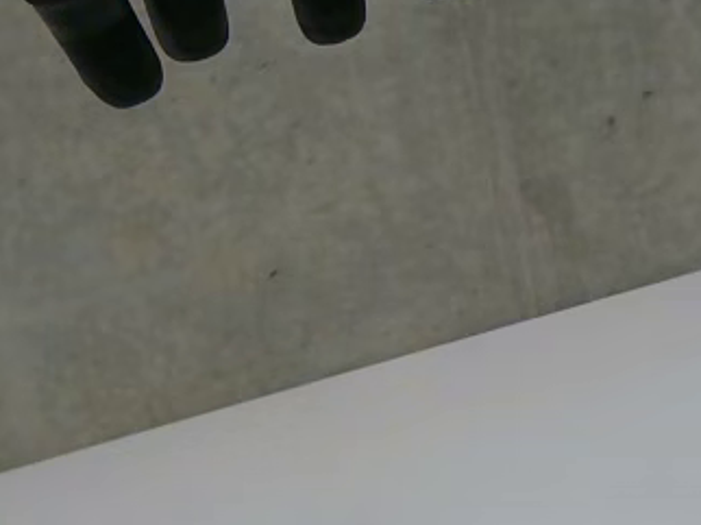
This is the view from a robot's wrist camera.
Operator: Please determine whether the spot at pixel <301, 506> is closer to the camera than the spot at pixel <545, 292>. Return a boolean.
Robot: true
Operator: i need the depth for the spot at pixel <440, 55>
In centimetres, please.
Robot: The spot at pixel <440, 55> sits about 68.1 cm away.
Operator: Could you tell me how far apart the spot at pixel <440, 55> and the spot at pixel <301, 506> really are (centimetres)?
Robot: I get 36.2 cm.
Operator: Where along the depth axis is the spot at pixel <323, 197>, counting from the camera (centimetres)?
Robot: Estimated at 69.8 cm.
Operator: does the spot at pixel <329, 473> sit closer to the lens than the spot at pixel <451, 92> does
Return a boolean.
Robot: true
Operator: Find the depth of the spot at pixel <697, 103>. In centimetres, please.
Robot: 71.4 cm or so.
